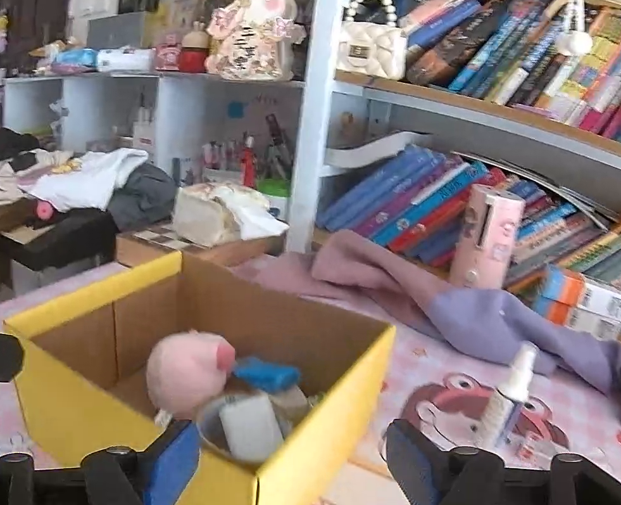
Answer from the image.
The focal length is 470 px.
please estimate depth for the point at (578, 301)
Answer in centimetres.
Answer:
Around 61.6 cm
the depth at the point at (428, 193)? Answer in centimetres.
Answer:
Around 76.5 cm
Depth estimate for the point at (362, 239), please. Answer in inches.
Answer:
Around 27.9 in
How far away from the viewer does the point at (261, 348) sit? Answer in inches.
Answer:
Around 17.9 in
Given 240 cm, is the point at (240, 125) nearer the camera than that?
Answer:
Yes
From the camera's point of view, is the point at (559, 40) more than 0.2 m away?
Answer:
Yes
